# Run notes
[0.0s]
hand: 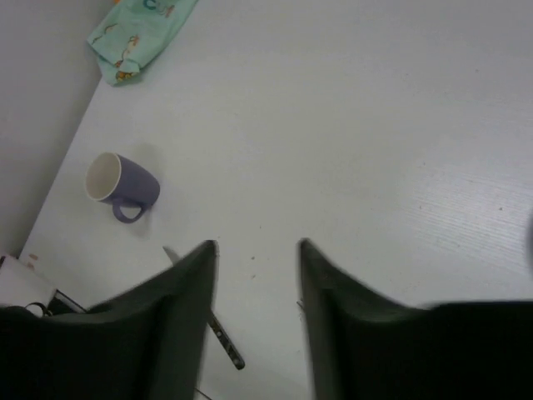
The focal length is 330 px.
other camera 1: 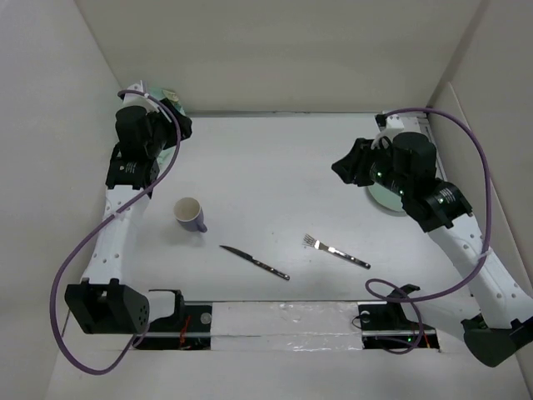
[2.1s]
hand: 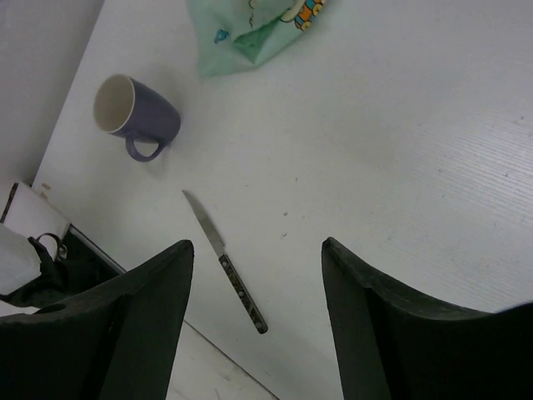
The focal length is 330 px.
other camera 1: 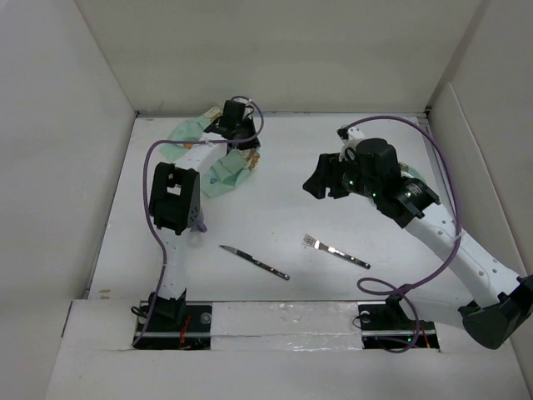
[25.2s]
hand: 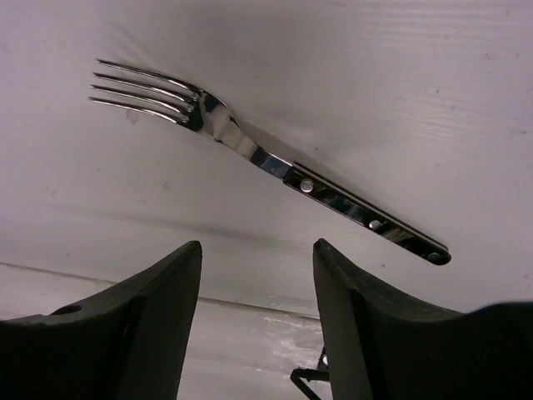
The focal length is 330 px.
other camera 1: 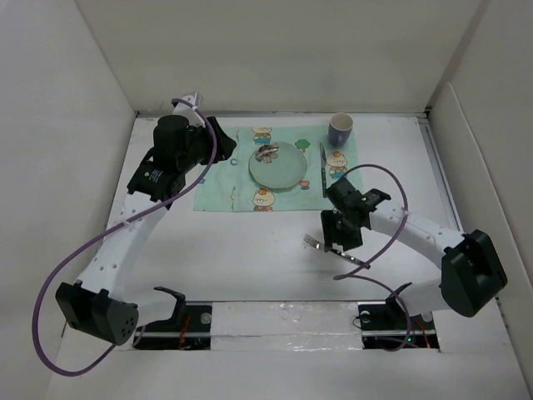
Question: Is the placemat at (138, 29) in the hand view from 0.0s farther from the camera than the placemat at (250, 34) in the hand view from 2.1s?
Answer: Yes.

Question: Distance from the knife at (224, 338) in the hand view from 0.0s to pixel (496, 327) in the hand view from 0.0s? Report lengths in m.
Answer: 0.487

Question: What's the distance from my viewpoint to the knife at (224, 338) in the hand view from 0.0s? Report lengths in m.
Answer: 0.474

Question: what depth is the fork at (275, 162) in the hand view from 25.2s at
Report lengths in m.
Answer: 0.173

